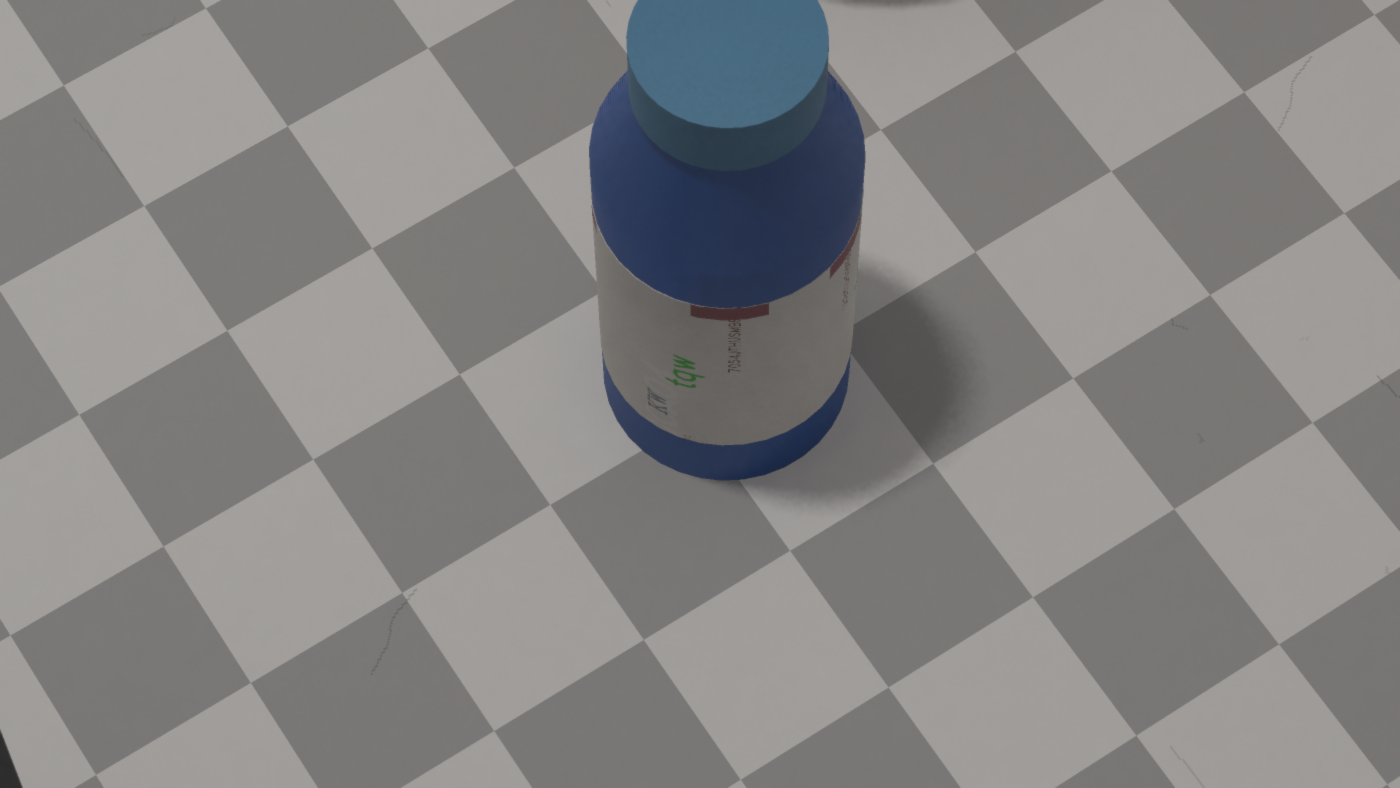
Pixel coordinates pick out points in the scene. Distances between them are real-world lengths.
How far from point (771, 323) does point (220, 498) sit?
0.366 feet

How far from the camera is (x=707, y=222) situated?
54.9cm

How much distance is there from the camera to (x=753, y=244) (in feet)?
1.81

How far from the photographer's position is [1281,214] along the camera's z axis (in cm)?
64.8

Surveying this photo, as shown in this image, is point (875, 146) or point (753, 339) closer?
point (753, 339)

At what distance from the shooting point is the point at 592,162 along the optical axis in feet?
1.85

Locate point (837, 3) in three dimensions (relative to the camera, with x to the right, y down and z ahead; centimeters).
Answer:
(2.5, -7.2, 66.7)

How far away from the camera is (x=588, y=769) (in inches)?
23.78

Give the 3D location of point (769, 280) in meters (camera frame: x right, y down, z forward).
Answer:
(0.011, -0.018, 0.560)

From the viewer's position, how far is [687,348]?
22.88 inches

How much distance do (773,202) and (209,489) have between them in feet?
0.43

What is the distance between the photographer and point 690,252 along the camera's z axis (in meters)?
0.55

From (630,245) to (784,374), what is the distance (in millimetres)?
45

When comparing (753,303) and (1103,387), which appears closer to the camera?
(753,303)

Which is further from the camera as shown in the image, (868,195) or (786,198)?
(868,195)

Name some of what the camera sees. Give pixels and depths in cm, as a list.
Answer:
- bottle (726,234): 55.0 cm

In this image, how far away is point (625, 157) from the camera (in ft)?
1.81
